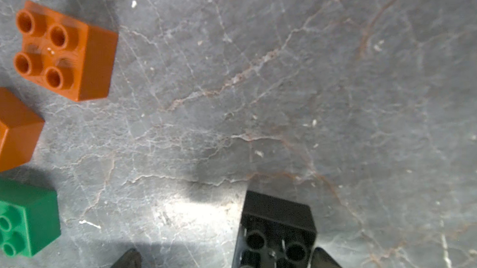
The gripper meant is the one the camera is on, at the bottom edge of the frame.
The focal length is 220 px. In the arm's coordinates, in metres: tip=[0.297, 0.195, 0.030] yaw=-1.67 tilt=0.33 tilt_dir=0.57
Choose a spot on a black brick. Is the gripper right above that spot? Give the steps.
Black brick: at (274, 244)
Spot straight below the gripper: (235, 227)
Gap right in the image ~ 0.020 m
Gap up in the image ~ 0.008 m (measured parallel to the ground, though from here the point appears below the landing spot)
Image right, in the arm's axes = (cos(yaw), sin(yaw)) = (cos(-1.67), sin(-1.67)) = (-0.099, -0.995)
Image up, in the arm's axes = (-sin(yaw), cos(yaw)) = (0.995, -0.099)
Move = gap right * image right + gap up * image up = 0.020 * (-0.099, -0.995) + 0.008 * (0.995, -0.099) = (0.006, -0.021) m
Goal = tip + move = (0.297, 0.195) + (0.006, -0.021) = (0.303, 0.174) m
Length of the move = sqrt(0.006**2 + (-0.021)**2) = 0.022 m
Lined up (within 0.02 m)? 0.022 >= 0.02, so no
